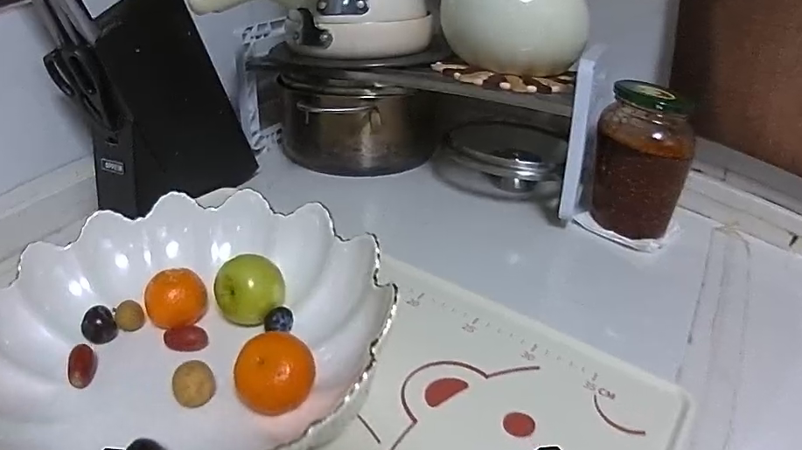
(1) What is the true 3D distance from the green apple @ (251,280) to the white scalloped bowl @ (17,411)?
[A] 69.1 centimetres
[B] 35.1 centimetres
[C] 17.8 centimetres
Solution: C
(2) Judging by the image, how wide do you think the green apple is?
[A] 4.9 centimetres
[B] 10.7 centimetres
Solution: A
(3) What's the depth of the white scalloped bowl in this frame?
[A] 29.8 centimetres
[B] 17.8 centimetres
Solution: A
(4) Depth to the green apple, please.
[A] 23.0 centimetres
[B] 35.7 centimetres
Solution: B
